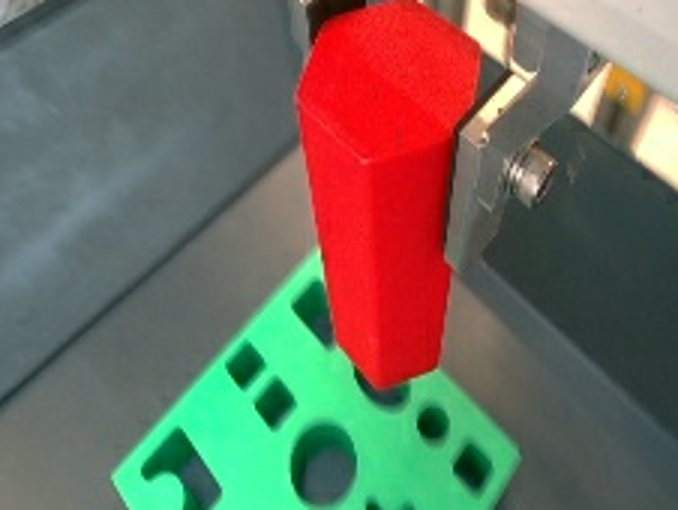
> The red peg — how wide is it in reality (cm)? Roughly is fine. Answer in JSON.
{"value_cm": 4}
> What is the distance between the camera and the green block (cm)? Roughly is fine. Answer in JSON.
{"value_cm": 36}
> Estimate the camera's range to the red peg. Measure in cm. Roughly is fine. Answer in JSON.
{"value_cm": 12}
